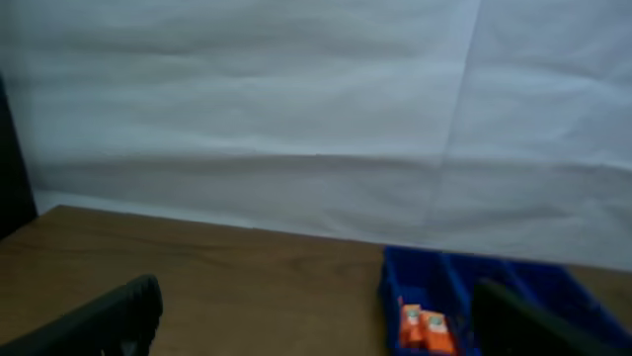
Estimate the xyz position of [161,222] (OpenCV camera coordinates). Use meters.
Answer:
(-0.317, 0.092, 0.685)

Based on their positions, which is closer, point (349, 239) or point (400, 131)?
point (400, 131)

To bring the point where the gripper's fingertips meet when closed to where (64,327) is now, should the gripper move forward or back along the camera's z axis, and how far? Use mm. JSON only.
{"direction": "back", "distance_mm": 29}

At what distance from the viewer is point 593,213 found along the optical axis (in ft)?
2.098

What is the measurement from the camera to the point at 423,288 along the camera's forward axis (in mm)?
569

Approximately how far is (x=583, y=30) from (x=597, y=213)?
35.8 cm

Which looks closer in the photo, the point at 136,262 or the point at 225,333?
the point at 225,333

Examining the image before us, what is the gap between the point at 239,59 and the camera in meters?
0.569

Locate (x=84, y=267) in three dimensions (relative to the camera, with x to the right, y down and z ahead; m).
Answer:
(-0.382, 0.150, 0.539)

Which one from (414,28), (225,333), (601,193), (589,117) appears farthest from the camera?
(601,193)

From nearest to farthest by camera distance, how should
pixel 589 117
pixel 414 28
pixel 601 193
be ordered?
pixel 414 28
pixel 589 117
pixel 601 193

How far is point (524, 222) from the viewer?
0.646 metres

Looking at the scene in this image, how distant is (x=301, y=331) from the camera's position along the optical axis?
46.8 centimetres

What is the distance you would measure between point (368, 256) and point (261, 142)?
0.316m

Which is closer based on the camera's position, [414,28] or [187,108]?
[414,28]

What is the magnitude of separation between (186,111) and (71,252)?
32.5cm

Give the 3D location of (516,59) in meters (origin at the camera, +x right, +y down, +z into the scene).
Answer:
(0.360, -0.206, 0.549)

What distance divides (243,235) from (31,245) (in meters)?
0.377

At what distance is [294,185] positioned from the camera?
25.02 inches

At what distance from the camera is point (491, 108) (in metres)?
0.573

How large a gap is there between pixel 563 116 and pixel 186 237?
29.54 inches

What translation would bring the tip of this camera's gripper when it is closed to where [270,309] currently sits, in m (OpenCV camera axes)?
(-0.061, 0.168, 0.405)

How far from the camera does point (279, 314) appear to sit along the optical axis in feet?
1.616

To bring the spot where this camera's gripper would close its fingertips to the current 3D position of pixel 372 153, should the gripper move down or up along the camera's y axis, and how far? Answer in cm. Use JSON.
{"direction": "up", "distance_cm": 8.3}

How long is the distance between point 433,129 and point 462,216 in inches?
7.56

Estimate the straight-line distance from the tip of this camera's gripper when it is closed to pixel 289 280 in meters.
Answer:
0.492

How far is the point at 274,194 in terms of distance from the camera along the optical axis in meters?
0.647
